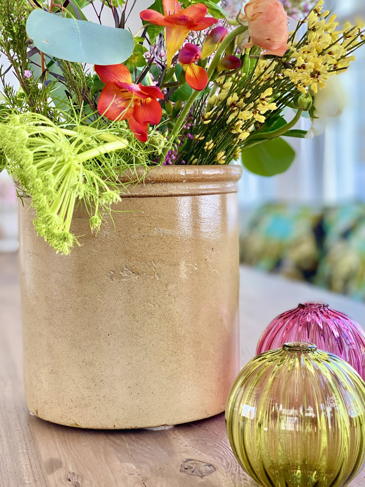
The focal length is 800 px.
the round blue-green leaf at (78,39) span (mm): 73
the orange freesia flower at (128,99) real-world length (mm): 58
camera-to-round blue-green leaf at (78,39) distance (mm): 543
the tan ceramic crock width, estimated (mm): 198
